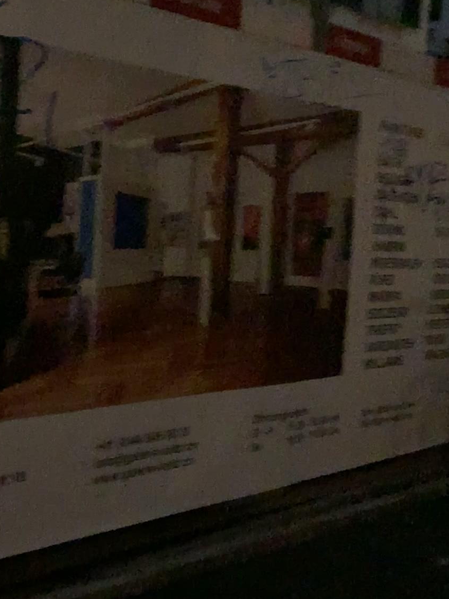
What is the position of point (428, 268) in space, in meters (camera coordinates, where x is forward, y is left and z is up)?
(4.69, -1.11, 0.17)

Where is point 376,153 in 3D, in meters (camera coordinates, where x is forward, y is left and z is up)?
(4.20, -0.75, 0.72)

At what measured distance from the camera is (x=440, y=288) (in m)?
4.78

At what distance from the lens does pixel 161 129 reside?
328 cm

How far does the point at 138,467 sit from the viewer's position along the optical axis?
334 cm

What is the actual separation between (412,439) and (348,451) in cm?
63

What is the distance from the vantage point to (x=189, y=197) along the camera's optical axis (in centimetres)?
337

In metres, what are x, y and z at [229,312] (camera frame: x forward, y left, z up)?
(3.63, -0.02, -0.05)

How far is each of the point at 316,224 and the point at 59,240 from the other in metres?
1.46

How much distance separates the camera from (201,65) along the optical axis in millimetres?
3291

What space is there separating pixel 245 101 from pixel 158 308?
0.97 m

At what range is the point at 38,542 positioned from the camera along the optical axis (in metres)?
2.99

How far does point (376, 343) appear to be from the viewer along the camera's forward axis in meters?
4.44

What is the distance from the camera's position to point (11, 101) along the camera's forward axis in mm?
2749

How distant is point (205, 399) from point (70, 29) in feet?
5.20

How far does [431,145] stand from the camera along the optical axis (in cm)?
454

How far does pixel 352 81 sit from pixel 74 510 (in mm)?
2284
